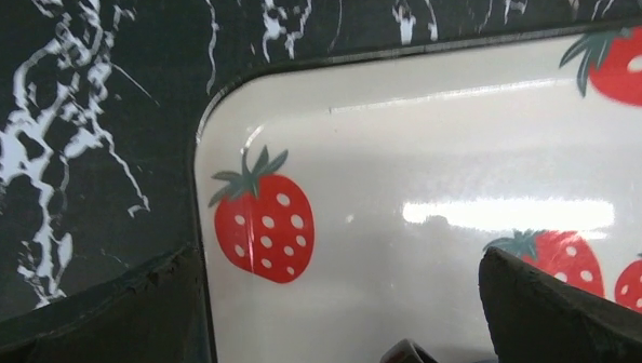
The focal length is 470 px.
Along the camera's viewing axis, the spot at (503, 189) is 21.0 centimeters out.
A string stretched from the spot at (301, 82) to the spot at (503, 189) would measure 10.5 centimeters.
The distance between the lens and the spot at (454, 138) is 21.3 centimeters.
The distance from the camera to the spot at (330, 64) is 21.7 centimeters.
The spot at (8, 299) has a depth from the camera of 23.6 centimeters.
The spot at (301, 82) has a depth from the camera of 21.7 centimeters.
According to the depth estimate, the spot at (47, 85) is 24.1 centimeters from the camera.
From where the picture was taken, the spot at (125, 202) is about 23.2 centimeters away.
